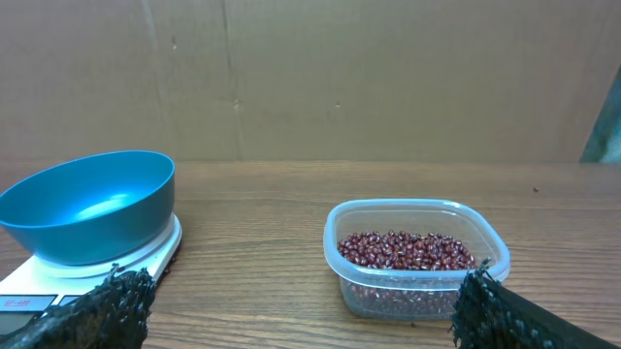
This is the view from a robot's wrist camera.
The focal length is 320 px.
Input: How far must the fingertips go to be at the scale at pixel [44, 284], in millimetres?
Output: Estimated at 353 mm.
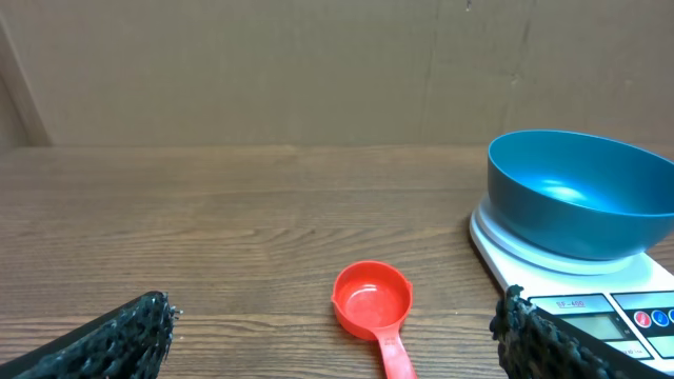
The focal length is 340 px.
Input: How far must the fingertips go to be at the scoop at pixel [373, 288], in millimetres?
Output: Estimated at 220 mm.
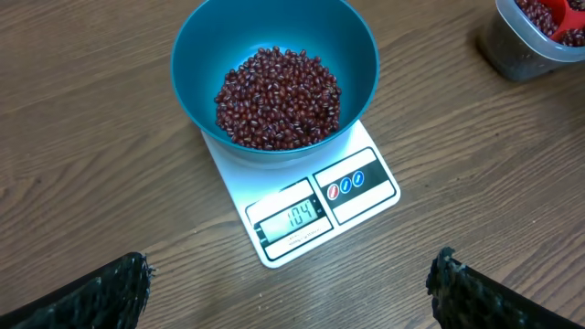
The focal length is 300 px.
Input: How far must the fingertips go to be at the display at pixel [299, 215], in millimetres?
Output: Estimated at 191 mm.
